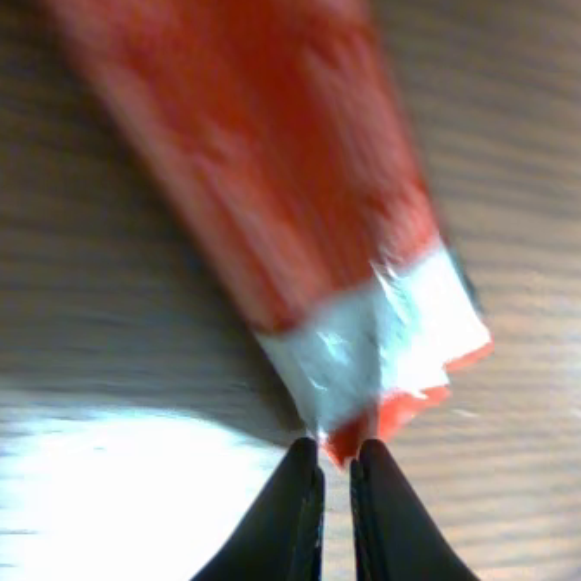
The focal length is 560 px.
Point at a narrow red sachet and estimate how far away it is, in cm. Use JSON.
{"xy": [222, 45], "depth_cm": 6.1}
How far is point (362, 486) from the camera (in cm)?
7.9
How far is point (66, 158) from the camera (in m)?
0.06
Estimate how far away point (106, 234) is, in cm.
6.9
